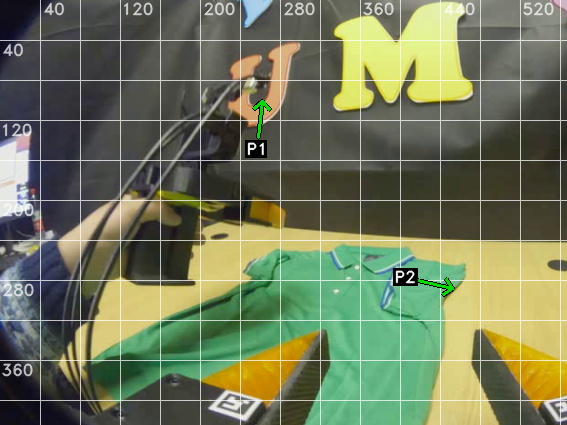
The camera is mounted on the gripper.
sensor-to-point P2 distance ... 37.2 cm
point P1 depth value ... 85.5 cm
